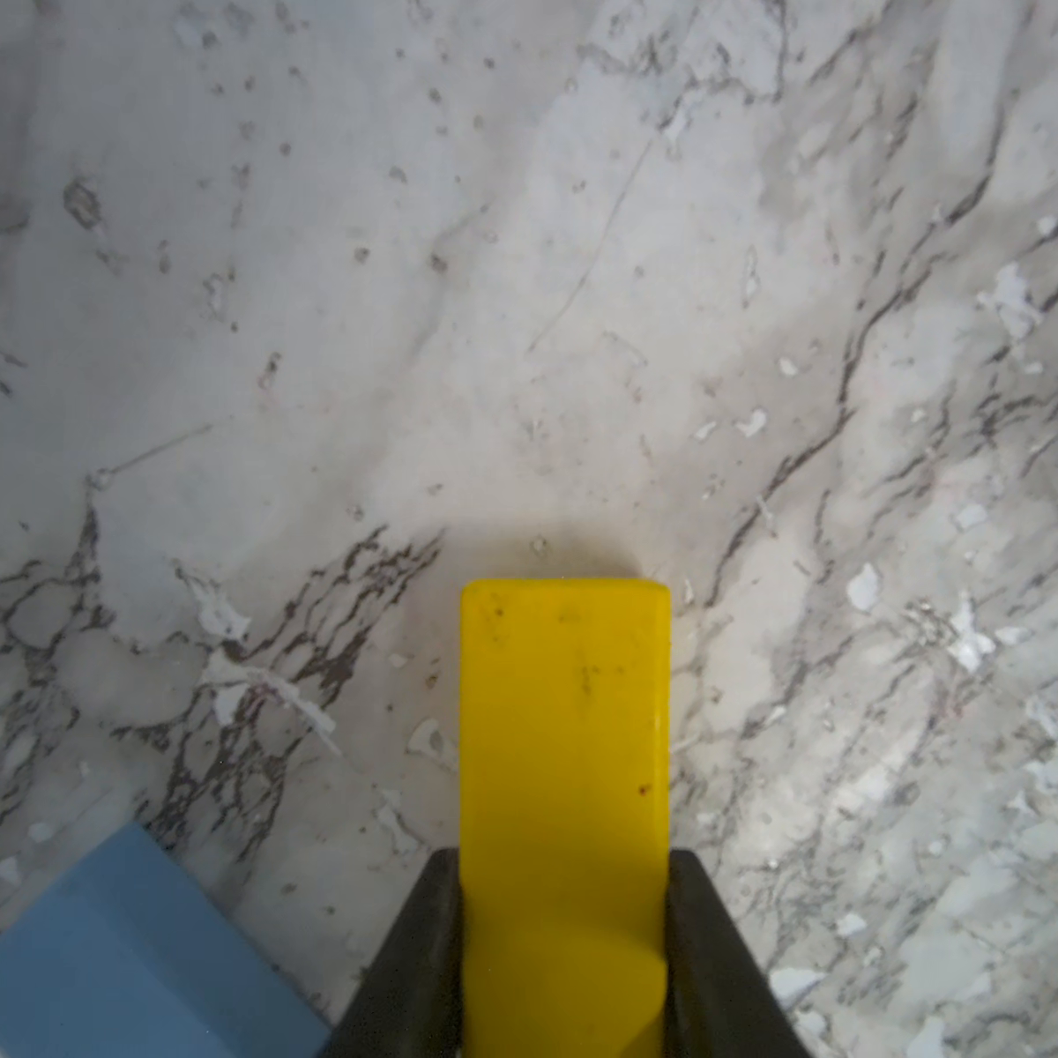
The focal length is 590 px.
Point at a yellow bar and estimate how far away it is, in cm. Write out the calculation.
Location: (563, 644)
Endpoints: (461, 818), (667, 819)
Apparent size = √((667 − 461)² + (819 − 818)²) = 206 px
Physical size ≈ 2.6 cm
Distance from the camera = focal length × physical size / apparent size = 590 × 2.6 / 206 = 7.4 cm
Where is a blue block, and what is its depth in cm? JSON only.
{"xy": [122, 972], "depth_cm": 8.9}
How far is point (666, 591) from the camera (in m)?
0.076
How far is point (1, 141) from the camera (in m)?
0.096
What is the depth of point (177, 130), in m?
0.095
